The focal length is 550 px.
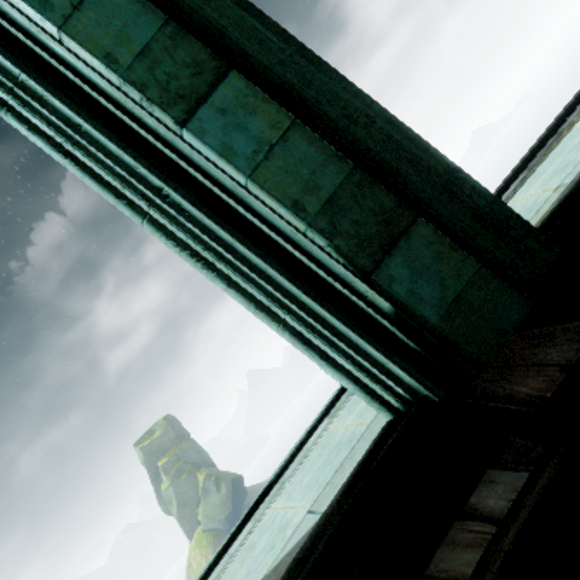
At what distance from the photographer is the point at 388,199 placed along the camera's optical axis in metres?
2.85

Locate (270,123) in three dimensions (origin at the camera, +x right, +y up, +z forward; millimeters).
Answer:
(-89, 811, 2906)

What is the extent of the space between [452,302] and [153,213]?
1.75 metres

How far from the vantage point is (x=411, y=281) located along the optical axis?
2.79 meters

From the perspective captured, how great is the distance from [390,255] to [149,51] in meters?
1.57

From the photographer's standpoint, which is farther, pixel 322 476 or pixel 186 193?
pixel 322 476

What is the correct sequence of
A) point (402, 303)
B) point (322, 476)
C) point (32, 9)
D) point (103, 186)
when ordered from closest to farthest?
point (402, 303)
point (32, 9)
point (103, 186)
point (322, 476)

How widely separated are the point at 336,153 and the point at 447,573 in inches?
85.8

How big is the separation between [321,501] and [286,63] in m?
2.66

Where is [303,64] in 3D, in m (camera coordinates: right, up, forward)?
(0.08, 1.20, 3.20)

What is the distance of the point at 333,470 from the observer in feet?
13.0

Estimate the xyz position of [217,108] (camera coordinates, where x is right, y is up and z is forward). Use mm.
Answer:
(-357, 886, 2917)

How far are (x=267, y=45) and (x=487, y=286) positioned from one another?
5.74ft

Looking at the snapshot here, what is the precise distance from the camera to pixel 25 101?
335 centimetres

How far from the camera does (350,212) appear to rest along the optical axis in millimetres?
2841

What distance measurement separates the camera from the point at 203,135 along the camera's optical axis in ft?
9.50

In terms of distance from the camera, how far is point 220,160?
2.90 meters

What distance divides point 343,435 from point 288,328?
182 cm

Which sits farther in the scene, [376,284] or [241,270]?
[241,270]

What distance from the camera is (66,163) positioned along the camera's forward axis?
132 inches

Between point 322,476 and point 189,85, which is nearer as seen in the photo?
point 189,85

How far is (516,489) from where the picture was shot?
2.61 meters

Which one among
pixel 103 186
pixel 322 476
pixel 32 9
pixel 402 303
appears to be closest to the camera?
pixel 402 303
